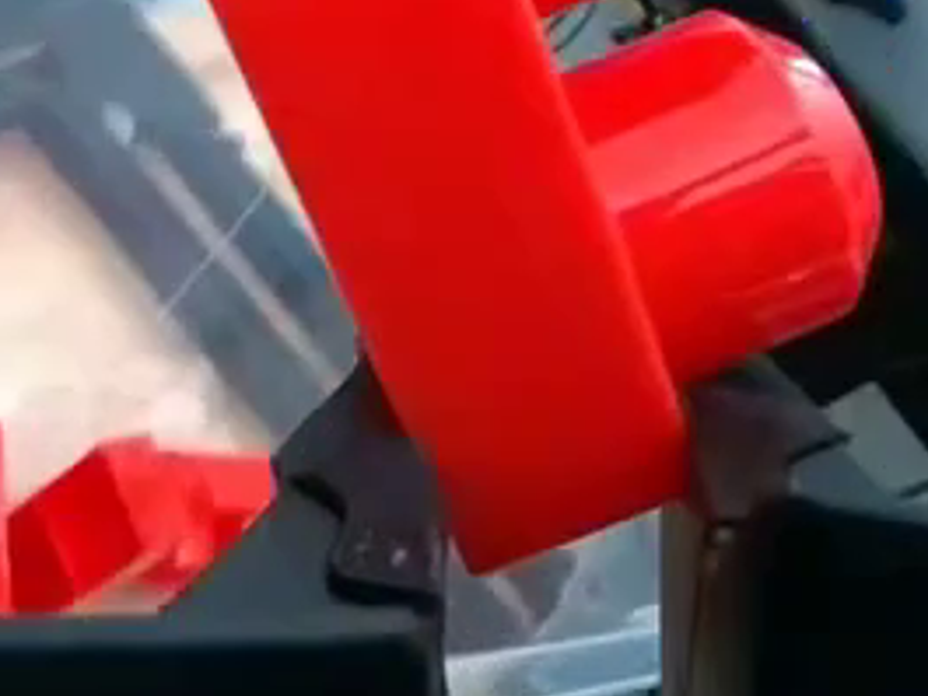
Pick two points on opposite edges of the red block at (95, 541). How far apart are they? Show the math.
True size ≈ 3.4 cm
Edges: (54, 482), (124, 582)
Apparent size = sqrt((124 - 54)^2 + (582 - 482)^2) = 122 px
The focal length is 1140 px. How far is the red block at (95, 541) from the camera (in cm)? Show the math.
Distance from the camera = focal length * true size / apparent size = 1140 * 3.4 / 122 = 31.8 cm
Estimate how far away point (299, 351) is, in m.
0.475
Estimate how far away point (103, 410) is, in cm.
40.0
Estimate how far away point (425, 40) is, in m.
0.075
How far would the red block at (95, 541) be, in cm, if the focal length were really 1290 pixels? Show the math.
Distance from the camera = focal length * true size / apparent size = 1290 * 3.4 / 122 = 36.0 cm
